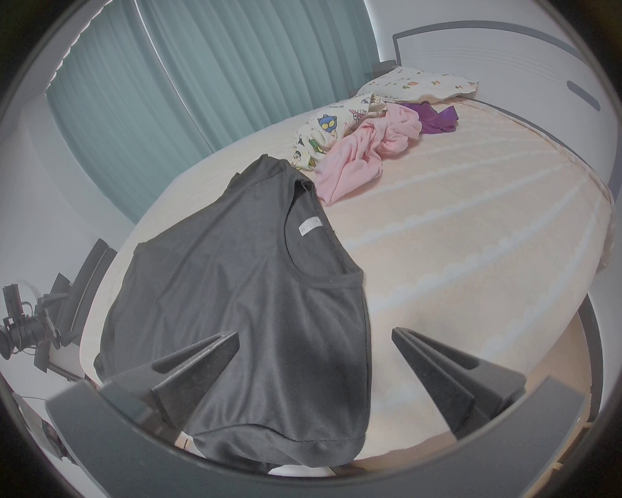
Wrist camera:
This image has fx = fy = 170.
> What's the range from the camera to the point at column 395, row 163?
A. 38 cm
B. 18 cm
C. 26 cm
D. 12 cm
C
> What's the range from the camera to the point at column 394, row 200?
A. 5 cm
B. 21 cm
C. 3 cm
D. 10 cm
B
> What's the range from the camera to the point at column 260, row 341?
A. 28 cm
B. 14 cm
B
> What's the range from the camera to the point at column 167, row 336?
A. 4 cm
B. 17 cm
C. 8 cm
B
